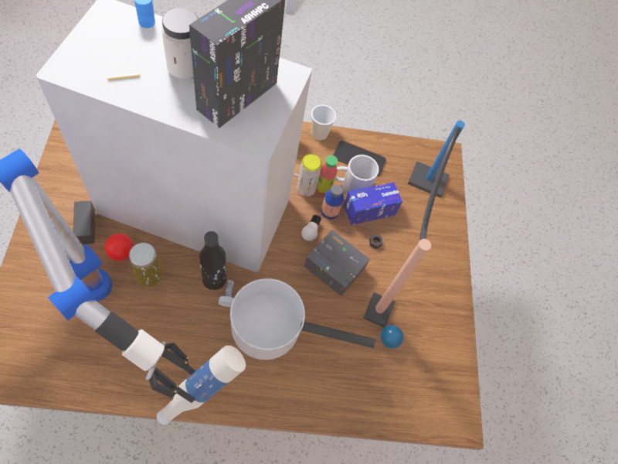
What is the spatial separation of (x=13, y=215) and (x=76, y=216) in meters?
1.084

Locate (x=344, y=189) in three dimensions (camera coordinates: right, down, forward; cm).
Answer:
(9.9, -11.8, 153.9)

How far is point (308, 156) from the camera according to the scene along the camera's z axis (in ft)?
4.649

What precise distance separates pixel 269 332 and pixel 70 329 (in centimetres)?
46.2

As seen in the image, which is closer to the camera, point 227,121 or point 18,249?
point 227,121

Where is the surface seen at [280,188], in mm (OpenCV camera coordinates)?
(-64, -99, 1245)

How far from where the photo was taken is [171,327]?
130.3 cm

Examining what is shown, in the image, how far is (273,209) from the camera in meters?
1.256

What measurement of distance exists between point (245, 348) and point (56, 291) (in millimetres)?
431

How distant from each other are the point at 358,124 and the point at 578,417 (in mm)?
1586

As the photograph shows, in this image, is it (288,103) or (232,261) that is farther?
(232,261)

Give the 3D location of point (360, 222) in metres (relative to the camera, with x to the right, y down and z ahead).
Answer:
(0.140, -0.026, 1.495)

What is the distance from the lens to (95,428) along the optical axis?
6.251 feet

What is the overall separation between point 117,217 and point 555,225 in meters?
1.997

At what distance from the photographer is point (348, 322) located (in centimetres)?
136.3

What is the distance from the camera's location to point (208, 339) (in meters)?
1.301

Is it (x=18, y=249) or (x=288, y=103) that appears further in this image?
(x=18, y=249)

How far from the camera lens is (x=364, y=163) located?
151.8 cm

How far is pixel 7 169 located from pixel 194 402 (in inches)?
22.16

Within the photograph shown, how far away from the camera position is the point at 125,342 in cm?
104.8

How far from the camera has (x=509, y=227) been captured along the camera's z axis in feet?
8.220
